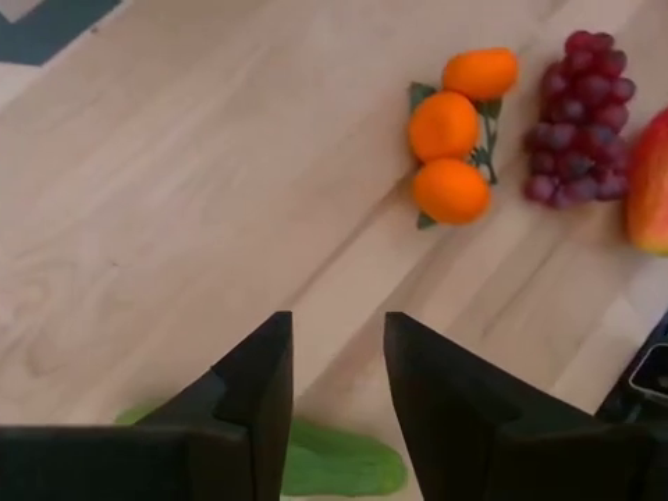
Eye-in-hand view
How far ahead along the tool axis is the dark red fruit near (622, 89) from the TCP? Report lengths in cm. 20.8 centimetres
Looking at the gripper, is the dark red fruit near (622, 89) off to its left or its right? Right
